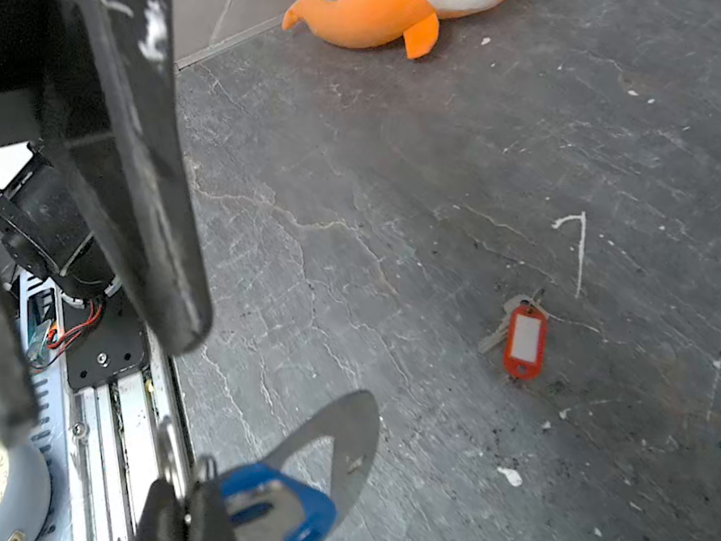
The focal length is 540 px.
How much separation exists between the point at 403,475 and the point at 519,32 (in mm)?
411

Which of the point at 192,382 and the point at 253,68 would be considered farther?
the point at 253,68

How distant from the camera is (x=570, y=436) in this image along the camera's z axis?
405mm

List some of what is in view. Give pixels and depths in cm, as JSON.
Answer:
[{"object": "blue-tagged key", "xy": [286, 516], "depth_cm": 12.8}, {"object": "dark floor", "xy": [706, 129], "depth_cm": 51.2}, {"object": "red-tagged key", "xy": [524, 334], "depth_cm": 43.3}]

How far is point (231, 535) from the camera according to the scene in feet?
0.266

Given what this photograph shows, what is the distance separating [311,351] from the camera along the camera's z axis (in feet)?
1.420

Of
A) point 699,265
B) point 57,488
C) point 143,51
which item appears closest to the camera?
point 143,51

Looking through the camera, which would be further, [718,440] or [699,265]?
[699,265]

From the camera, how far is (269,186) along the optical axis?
0.511 metres

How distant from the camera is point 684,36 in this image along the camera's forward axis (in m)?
0.562

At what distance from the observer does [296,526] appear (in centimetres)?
13.2

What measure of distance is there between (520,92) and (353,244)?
20.9cm

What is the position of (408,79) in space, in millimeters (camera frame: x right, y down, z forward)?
(43, -178, 564)

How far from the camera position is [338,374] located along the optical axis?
1.392 feet

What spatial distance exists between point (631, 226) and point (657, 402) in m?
0.121

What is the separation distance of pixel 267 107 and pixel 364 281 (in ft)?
0.719

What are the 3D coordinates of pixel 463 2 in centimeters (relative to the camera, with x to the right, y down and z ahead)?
(9.4, -24.2, 55.3)

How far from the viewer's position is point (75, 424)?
404 millimetres
